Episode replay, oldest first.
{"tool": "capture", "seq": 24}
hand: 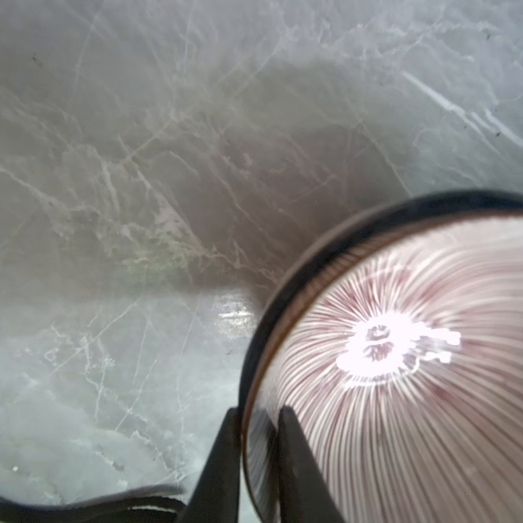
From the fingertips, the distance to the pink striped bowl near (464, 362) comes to 8.7 cm.
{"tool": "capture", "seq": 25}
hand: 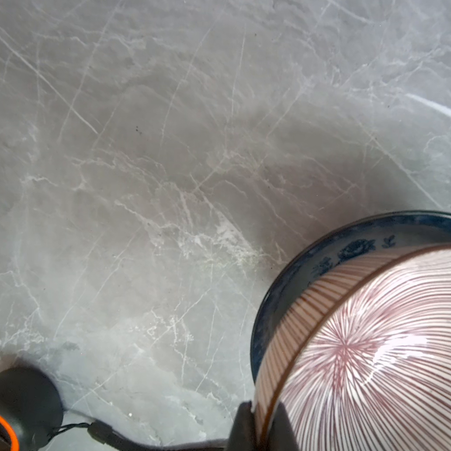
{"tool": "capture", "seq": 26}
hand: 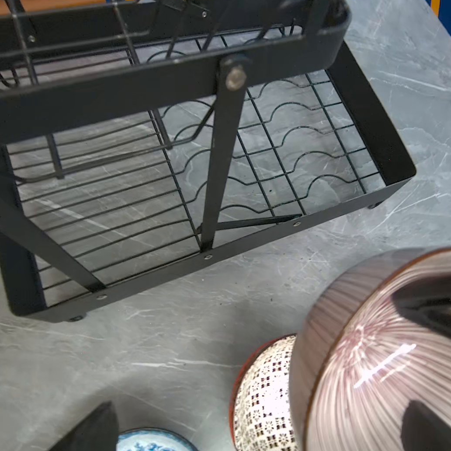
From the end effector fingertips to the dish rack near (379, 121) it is 36.0 cm.
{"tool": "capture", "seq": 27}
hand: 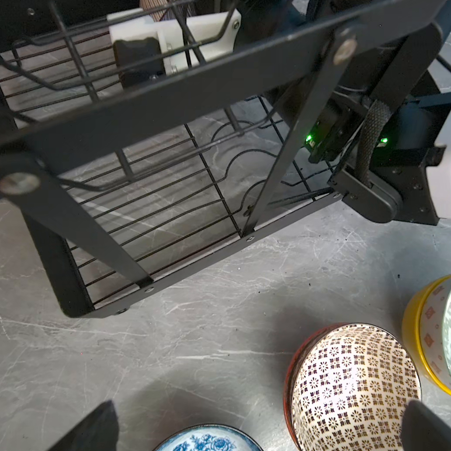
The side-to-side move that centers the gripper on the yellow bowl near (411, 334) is 15.0 cm right.
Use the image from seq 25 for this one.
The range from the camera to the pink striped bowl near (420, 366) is 12.9 cm.
